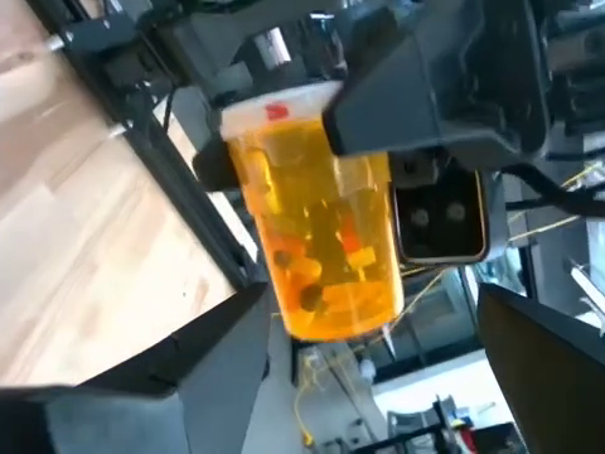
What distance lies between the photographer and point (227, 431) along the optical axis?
0.078 meters

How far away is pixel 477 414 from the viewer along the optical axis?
373.4 cm

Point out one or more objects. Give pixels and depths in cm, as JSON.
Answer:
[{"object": "bottle", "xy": [323, 240], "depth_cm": 11.4}]

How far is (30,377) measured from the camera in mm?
311

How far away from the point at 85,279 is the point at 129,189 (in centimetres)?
15.2

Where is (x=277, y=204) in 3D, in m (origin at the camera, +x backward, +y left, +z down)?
(-0.115, 0.006, -0.006)

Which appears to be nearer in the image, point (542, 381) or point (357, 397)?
point (542, 381)

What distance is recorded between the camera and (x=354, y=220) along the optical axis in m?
0.113

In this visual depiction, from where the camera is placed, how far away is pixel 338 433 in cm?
372.2

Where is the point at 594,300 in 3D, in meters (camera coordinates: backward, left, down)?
(-3.626, -2.781, 0.704)

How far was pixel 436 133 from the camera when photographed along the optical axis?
111 millimetres

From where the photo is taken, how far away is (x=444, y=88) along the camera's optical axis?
0.114 meters

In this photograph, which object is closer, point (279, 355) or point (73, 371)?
point (73, 371)

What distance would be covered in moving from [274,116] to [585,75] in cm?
10.7

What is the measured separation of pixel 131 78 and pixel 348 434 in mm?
3925

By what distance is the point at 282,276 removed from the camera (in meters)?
0.121

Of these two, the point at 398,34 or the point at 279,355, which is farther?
the point at 279,355

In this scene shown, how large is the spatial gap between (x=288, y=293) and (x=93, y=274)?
0.346m
